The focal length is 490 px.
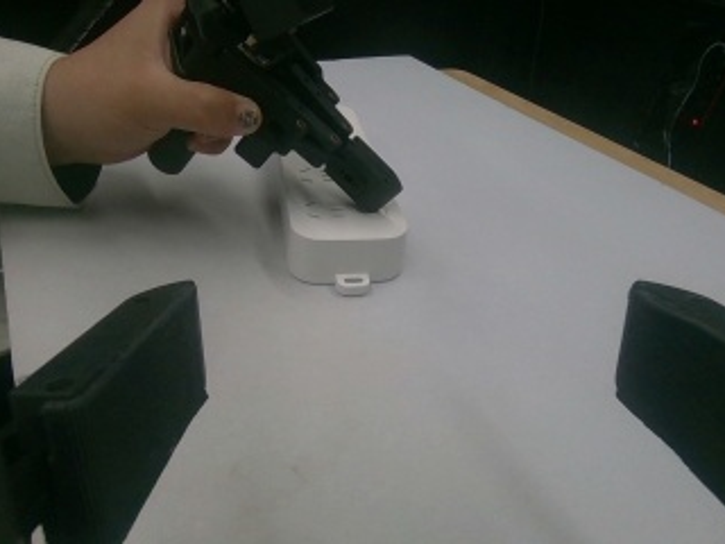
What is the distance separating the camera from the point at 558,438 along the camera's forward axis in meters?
0.214

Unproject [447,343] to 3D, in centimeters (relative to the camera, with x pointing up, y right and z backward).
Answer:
(-3.6, 4.3, -25.3)

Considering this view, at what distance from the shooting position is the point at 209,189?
35.0 centimetres

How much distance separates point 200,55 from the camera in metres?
0.230

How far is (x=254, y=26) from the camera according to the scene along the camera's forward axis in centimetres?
22.4

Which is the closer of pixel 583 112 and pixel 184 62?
pixel 184 62

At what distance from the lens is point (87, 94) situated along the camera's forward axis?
0.250 meters

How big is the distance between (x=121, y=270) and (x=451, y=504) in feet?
0.685

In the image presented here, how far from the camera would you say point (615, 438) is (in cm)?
21.8

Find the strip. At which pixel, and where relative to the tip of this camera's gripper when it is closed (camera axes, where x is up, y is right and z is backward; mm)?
[350,241], offset (23, -14, -152)

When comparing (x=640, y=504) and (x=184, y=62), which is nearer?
(x=640, y=504)

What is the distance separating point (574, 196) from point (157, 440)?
404 mm

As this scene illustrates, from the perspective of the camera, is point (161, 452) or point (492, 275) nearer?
point (161, 452)

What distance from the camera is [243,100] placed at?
236 mm

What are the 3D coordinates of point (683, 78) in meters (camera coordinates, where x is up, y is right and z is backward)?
(0.567, 0.936, -1.437)

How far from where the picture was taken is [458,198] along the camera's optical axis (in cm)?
37.9

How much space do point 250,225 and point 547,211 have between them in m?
0.224

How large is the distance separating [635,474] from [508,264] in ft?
0.475
